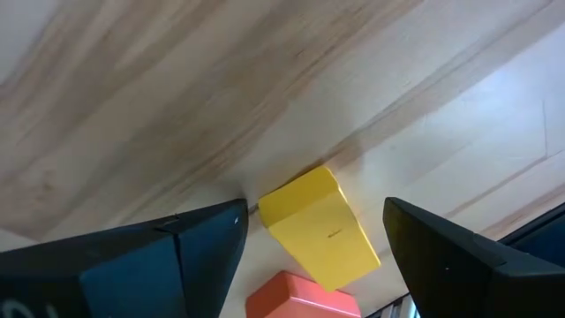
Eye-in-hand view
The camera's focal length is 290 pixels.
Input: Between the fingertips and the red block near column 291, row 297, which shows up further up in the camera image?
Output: In the camera image, the fingertips appear further up.
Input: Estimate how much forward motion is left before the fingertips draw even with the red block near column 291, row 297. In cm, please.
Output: The red block near column 291, row 297: 0.6 centimetres.
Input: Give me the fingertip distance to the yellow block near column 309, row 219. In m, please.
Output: About 0.009 metres from the yellow block near column 309, row 219.
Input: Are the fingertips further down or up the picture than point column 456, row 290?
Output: The fingertips are further up in the picture.
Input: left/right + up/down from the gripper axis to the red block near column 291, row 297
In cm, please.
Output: You'd move 0.7 centimetres left and 4.8 centimetres down.
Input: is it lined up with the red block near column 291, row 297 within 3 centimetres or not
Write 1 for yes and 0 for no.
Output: 0
